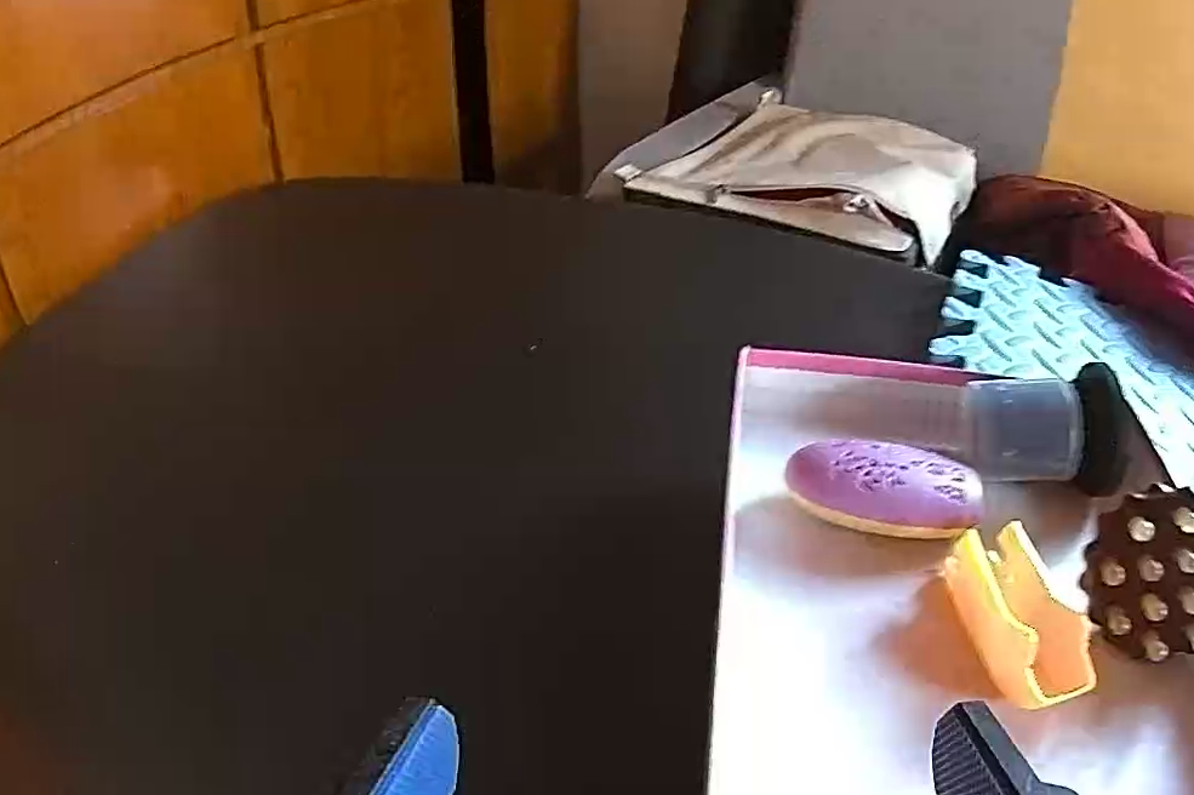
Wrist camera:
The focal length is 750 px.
Estimate depth: the brown studded ball. Roughly is fine. Use a full sentence. In this image, the depth of the brown studded ball is roughly 219 millimetres.
Please tell me how long the purple oval soap is. Roughly is fine. Use a full sentence. Physically, the purple oval soap is about 74 millimetres in length.
What's the depth to the purple oval soap? Roughly is fine. Use a full sentence. The camera sees the purple oval soap at a depth of 259 millimetres.
